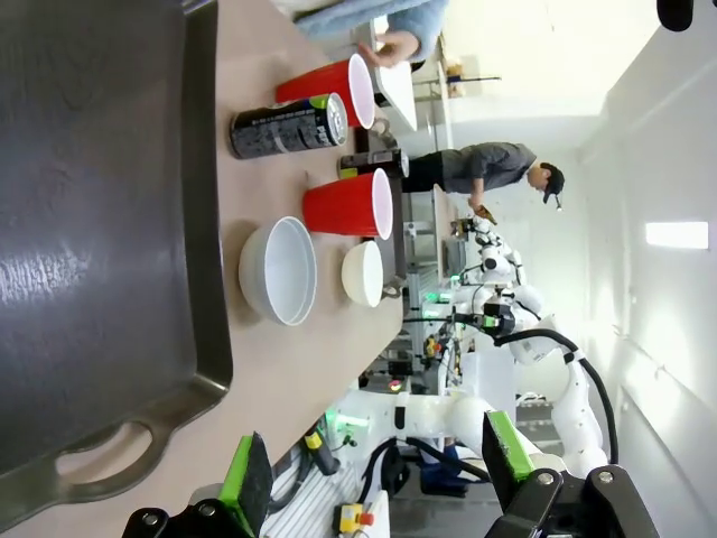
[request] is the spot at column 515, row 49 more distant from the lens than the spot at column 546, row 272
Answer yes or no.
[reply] no
